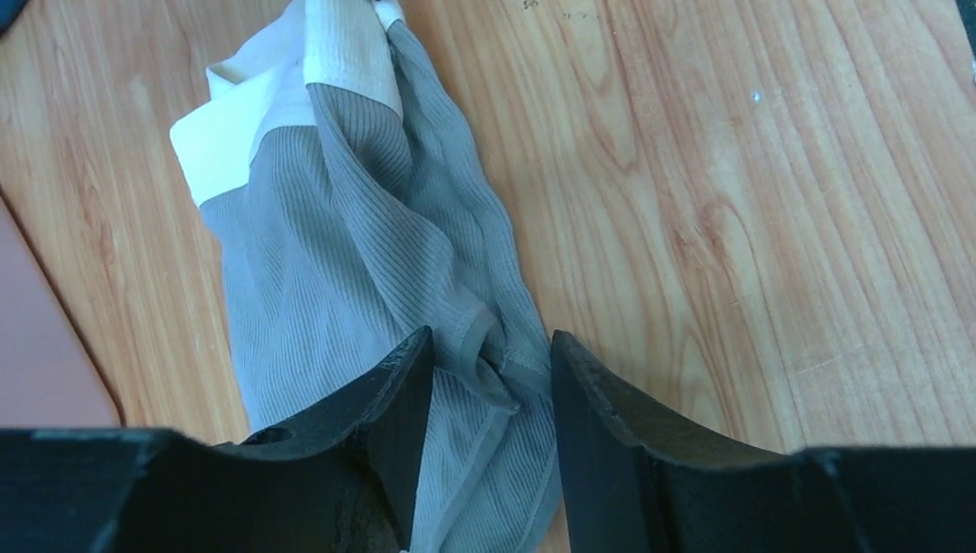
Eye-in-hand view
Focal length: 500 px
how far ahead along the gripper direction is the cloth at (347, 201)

~23 millimetres

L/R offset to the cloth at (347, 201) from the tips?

40 millimetres to the left

